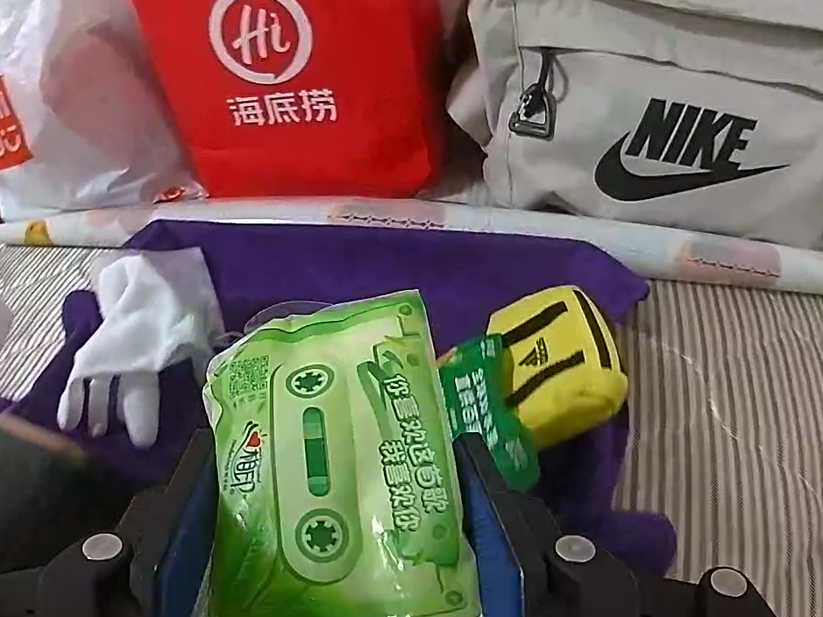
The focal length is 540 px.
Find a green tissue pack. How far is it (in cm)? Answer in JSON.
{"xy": [339, 519], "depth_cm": 9.2}
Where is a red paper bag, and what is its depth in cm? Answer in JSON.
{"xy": [286, 4], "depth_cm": 34.5}
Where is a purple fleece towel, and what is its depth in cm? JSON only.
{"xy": [466, 277], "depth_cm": 34.4}
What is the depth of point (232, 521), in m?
0.098
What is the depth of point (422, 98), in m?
0.381
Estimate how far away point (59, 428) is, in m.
0.305
